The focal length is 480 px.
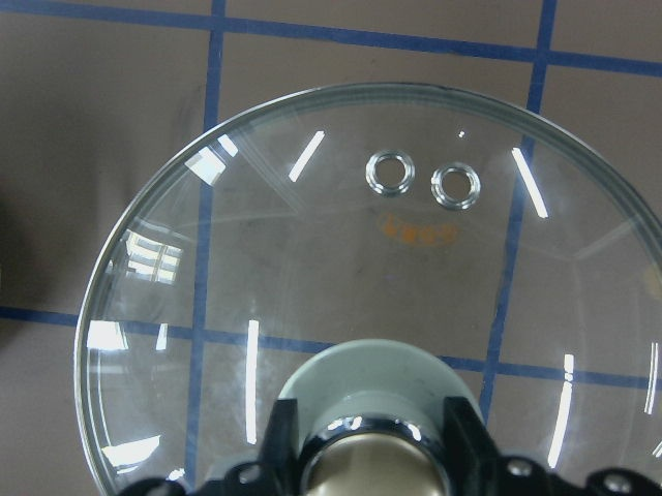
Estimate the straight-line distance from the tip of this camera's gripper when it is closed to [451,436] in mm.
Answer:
29

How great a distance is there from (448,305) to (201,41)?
268 mm

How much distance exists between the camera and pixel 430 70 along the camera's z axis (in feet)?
1.141

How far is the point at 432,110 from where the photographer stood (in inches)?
9.06

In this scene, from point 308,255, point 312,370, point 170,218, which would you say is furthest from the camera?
point 308,255

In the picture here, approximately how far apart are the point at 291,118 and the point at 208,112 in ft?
0.565

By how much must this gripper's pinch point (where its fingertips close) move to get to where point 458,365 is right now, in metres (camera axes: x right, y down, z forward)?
(0.090, 0.040, 0.236)

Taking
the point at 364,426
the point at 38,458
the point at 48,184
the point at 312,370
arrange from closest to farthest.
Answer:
the point at 364,426, the point at 312,370, the point at 48,184, the point at 38,458

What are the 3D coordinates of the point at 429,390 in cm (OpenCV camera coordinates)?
(2.8, 4.5, 14.7)

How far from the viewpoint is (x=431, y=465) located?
0.405 feet

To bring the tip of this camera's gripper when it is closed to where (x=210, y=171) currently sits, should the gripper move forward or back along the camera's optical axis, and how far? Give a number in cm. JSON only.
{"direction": "forward", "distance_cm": 5.8}

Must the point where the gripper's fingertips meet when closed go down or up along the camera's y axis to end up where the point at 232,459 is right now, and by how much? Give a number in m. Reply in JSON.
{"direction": "down", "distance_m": 0.076}

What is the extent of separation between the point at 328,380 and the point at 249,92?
0.863 ft

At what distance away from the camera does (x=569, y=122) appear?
1.152 feet

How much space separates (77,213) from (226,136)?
0.229 meters

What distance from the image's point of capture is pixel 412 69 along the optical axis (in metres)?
0.349

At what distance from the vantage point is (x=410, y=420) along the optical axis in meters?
0.130

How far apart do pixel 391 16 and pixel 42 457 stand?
1.502 feet

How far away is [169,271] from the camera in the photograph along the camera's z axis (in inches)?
11.01

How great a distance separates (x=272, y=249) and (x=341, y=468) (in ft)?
0.724

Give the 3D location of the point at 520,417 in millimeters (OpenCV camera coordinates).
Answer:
(143, 135, 373)

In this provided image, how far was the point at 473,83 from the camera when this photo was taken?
0.349m

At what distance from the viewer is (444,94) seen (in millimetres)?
225

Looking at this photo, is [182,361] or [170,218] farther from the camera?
[182,361]

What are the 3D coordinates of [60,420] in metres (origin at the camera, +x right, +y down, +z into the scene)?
(-0.233, 0.148, 0.401)

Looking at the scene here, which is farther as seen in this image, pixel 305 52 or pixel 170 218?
pixel 305 52

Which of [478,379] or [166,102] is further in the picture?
[478,379]
